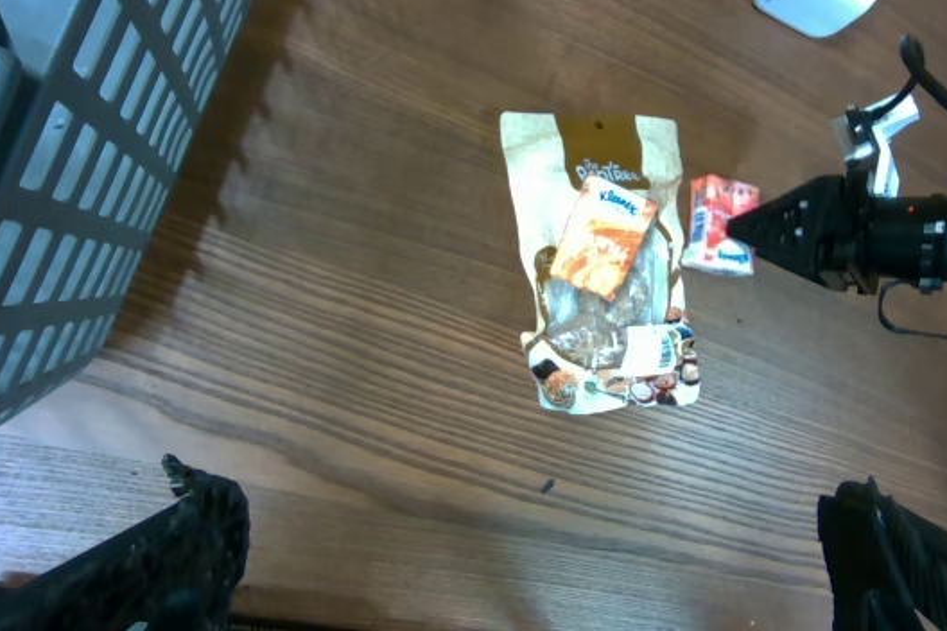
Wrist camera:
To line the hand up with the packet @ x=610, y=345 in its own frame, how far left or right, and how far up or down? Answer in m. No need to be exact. right: 0.05 m, down: 0.14 m
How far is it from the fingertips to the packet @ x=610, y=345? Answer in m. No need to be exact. about 0.34 m
